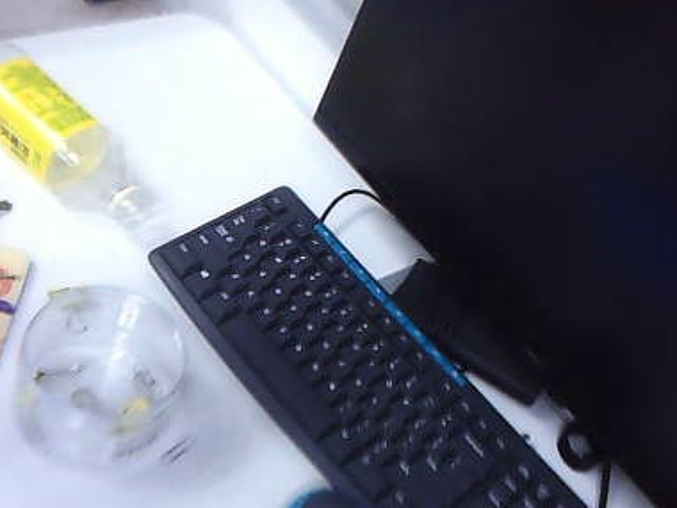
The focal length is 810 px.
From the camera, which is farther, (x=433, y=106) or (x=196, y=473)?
(x=433, y=106)

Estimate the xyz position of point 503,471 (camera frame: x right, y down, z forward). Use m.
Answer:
(0.121, 0.159, 0.584)

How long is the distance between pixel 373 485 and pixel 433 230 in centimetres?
19.9

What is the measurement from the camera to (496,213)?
57.2 centimetres

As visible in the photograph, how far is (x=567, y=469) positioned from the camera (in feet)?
2.10

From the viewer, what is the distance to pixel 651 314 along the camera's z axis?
1.655 ft

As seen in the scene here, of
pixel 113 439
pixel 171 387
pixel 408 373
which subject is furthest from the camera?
pixel 408 373

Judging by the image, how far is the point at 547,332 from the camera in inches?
22.47

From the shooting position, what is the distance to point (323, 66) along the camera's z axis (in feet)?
2.59

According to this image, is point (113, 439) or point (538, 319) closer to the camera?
point (113, 439)

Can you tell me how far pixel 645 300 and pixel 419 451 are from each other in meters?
0.19

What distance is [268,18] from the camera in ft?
2.70

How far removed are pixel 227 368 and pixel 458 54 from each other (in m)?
0.28

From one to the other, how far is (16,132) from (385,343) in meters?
0.32

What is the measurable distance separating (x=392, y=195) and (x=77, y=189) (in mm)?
243

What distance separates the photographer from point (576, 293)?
542 mm

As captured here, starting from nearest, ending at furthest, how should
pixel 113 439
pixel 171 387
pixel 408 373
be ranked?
pixel 113 439, pixel 171 387, pixel 408 373

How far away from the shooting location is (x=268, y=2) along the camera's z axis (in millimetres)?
816

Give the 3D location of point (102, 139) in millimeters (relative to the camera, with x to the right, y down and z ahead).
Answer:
(-179, -86, 627)

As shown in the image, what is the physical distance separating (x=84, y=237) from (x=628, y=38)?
0.41 metres

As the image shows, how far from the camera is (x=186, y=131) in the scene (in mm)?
742

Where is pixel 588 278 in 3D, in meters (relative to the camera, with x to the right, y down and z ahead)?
(0.165, 0.016, 0.531)

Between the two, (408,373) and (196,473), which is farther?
(408,373)
